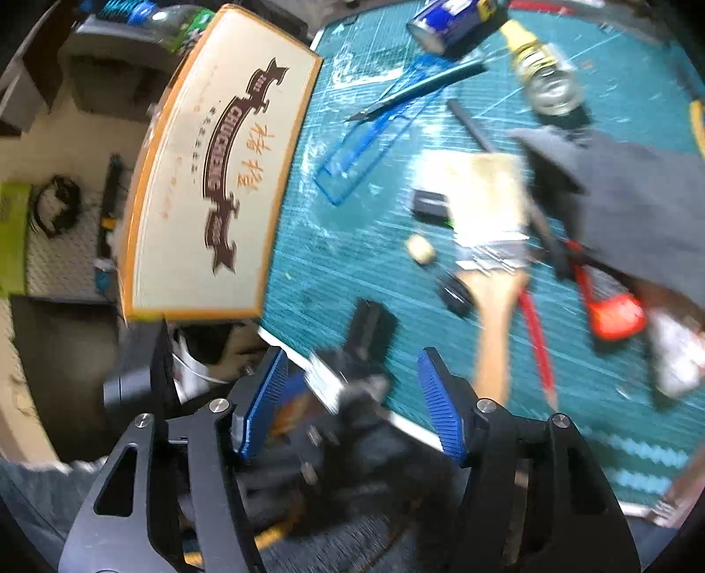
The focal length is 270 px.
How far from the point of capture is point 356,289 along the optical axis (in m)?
0.226

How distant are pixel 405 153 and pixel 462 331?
0.476 ft

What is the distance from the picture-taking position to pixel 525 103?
137mm

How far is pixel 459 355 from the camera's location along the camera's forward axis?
0.562 ft

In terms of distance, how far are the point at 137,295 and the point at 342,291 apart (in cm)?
18.7

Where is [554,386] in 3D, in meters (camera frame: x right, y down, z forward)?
(0.128, 0.065, 0.127)

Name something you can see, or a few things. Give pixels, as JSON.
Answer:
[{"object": "bottle", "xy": [547, 77]}]

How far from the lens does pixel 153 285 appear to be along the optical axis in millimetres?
196

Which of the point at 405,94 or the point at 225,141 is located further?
the point at 225,141

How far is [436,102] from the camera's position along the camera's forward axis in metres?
0.182

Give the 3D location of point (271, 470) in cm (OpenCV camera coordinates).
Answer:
(-4.3, 10.2, 11.9)

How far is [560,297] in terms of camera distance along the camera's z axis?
131mm

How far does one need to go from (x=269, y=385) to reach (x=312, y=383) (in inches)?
4.10

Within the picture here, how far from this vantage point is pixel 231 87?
0.657ft

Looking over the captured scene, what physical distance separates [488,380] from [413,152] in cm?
17.6

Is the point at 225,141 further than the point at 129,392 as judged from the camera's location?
Yes

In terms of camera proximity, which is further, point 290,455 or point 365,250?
point 365,250

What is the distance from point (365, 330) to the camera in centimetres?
18.6
